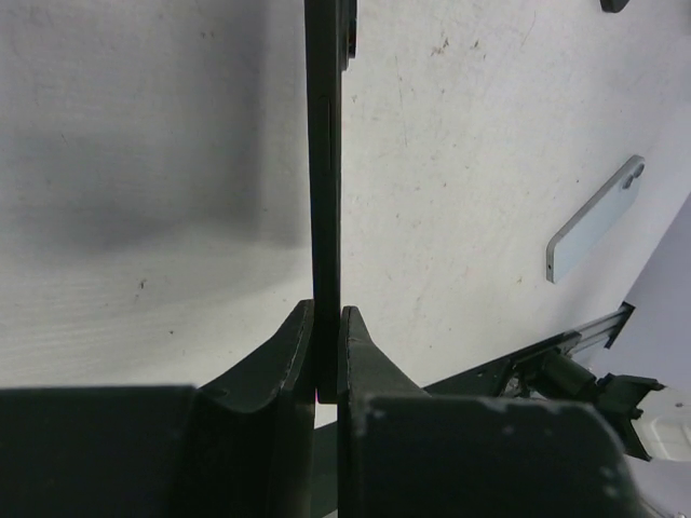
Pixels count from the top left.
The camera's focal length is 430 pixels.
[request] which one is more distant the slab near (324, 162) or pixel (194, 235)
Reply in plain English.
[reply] Looks like pixel (194, 235).
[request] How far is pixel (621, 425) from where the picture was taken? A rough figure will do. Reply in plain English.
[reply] It's about 469 mm away.
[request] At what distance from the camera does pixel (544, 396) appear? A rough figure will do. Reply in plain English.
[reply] It's about 567 mm away.
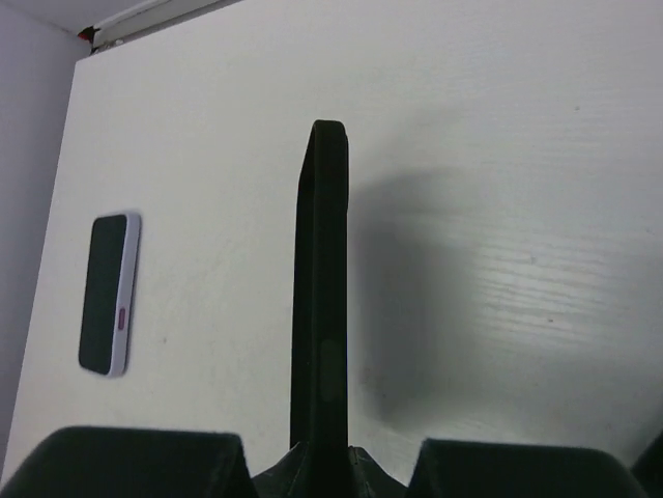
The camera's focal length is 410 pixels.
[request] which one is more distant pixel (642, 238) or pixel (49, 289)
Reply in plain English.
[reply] Looks like pixel (49, 289).
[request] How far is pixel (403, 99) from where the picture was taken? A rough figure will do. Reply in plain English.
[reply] It's about 196 mm away.
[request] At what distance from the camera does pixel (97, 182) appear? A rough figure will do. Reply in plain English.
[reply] It's about 359 mm away.
